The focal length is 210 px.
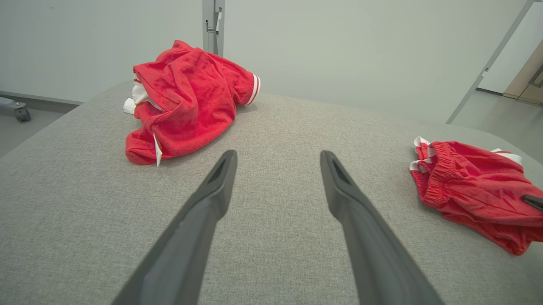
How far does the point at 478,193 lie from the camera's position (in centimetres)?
21.9

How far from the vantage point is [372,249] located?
2.36 inches

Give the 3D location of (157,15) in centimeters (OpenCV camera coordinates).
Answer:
(-35.1, -40.7, 62.3)

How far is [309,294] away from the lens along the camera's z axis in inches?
6.98

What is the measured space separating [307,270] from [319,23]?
0.673 meters

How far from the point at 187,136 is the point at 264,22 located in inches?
21.22

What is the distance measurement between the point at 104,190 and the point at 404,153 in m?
0.420

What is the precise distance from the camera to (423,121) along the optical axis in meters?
0.496

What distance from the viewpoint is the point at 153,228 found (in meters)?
0.194

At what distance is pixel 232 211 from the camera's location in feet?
0.706

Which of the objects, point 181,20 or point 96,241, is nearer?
point 96,241

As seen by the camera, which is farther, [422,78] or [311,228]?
[422,78]

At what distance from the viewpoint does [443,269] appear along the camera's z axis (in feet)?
0.677

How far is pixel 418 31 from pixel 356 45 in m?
0.194

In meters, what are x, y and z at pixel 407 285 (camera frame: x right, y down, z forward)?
(0.035, 0.035, 0.050)

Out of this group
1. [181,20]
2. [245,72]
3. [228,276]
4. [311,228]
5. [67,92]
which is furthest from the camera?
[67,92]

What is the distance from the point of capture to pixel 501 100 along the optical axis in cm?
231.2

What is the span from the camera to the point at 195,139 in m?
0.259

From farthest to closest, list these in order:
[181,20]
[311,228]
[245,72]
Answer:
[181,20]
[245,72]
[311,228]

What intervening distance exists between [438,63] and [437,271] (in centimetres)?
74.7

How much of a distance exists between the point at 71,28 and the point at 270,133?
2.687ft

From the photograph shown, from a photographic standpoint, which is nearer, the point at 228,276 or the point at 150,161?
the point at 228,276

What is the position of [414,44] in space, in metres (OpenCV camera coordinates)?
(0.466, -0.331, 0.654)
